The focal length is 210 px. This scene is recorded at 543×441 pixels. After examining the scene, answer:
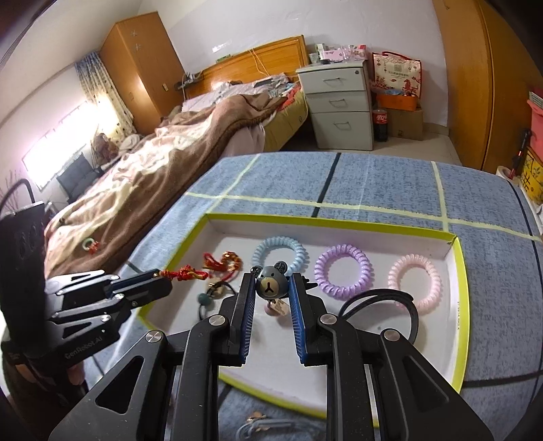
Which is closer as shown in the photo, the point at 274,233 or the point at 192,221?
the point at 274,233

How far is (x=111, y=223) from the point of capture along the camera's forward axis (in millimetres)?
524

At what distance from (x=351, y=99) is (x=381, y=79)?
37.1 cm

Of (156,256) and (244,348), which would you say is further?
(156,256)

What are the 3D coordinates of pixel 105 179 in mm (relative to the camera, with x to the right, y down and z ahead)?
(-1215, -360, 1154)

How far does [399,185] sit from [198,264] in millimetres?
267

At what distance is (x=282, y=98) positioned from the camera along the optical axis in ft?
3.583

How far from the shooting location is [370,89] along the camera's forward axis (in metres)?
1.037

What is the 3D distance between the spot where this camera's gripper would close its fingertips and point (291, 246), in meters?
0.085

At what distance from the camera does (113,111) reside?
1721mm

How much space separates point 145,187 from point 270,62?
4.658 feet

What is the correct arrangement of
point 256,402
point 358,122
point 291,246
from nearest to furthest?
1. point 256,402
2. point 291,246
3. point 358,122

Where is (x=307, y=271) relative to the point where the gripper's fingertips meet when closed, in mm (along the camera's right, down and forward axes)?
(34, 3, 60)

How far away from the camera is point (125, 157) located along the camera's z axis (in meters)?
1.366

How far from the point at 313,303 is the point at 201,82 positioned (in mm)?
2361

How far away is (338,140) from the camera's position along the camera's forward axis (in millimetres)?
1226

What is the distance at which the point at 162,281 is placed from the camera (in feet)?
0.509

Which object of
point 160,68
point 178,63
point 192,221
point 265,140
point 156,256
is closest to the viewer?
point 156,256

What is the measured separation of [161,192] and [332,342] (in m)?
0.632

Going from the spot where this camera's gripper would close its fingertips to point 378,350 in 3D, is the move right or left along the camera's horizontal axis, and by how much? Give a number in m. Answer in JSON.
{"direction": "right", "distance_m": 0.040}

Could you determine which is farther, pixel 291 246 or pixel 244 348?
pixel 291 246

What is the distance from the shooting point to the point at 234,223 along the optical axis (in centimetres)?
24.2

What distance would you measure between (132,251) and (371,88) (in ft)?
5.033

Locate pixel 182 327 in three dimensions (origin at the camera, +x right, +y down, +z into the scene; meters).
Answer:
(-0.089, 0.102, 0.184)

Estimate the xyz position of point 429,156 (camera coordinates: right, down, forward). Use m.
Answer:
(1.007, -0.455, 0.979)

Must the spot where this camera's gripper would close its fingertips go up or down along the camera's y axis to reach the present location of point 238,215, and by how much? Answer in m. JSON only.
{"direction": "up", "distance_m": 0.051}

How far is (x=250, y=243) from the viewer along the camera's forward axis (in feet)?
0.778
